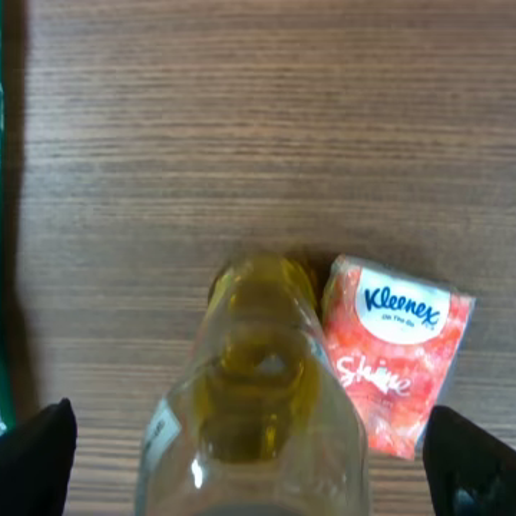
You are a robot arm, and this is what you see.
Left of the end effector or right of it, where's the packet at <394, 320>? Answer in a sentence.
Compared with the jaws, the packet at <394, 320> is off to the right.

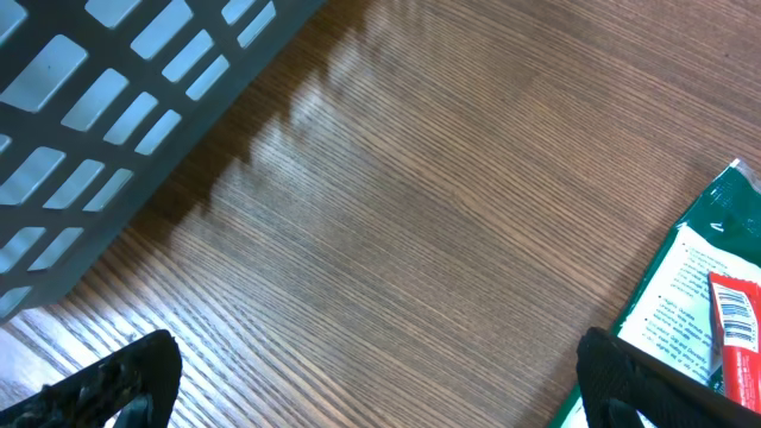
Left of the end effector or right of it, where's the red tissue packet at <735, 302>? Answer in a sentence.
Compared with the jaws, the red tissue packet at <735, 302> is off to the right.

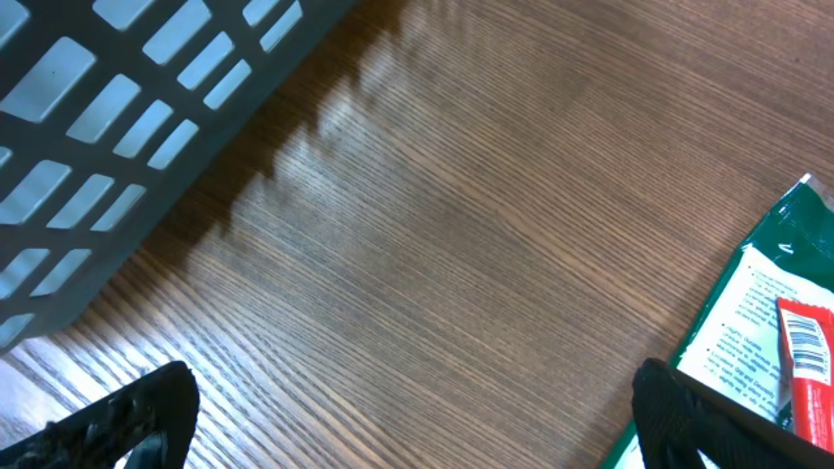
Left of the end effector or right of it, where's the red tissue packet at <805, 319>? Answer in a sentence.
Compared with the jaws, the red tissue packet at <805, 319> is off to the right.

